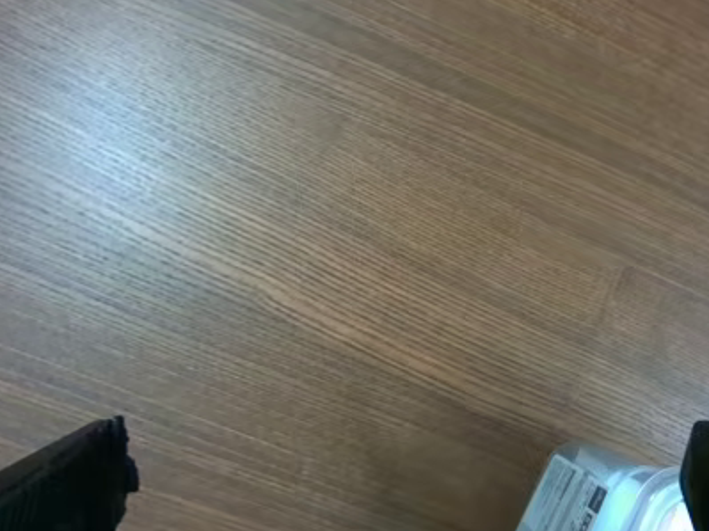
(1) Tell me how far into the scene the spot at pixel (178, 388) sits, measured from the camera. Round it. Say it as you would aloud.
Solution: twenty-seven centimetres
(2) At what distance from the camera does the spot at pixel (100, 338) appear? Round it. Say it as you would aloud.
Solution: twenty-seven centimetres
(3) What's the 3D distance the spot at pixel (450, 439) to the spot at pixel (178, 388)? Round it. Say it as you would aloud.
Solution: thirteen centimetres
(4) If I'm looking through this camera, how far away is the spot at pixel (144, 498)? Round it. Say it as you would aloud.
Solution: twenty-seven centimetres
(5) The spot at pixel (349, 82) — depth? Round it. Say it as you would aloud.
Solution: twenty-nine centimetres
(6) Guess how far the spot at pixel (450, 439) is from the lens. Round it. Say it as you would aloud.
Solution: twenty-eight centimetres
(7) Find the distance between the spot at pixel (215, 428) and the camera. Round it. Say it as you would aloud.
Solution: twenty-seven centimetres
